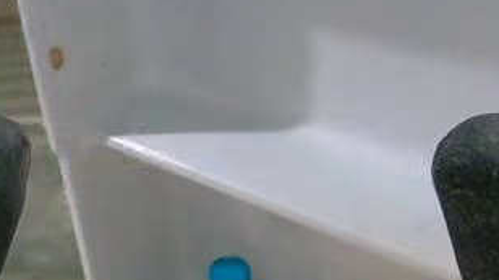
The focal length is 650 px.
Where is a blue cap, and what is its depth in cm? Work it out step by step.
Position in the image: (230, 272)
Edges: (209, 277), (250, 277)
Apparent size = 250 - 209 = 41 px
Real size ≈ 2.9 cm
Distance = focal length · real size / apparent size = 650 · 2.9 / 41 = 46.0 cm
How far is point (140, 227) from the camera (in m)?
0.485
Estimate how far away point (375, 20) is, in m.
0.337
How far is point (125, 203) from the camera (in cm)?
46.9
